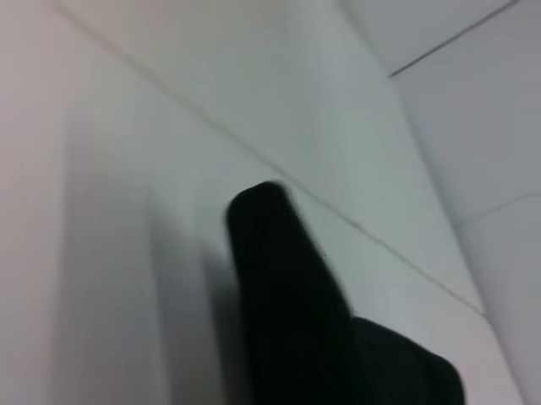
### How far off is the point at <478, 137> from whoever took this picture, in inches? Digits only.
37.1

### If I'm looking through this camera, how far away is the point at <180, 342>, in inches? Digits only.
9.5

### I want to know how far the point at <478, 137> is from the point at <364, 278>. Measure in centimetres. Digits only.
57.6

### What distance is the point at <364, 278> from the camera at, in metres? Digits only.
0.484

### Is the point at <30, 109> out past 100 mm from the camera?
yep

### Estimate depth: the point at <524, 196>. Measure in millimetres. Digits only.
862

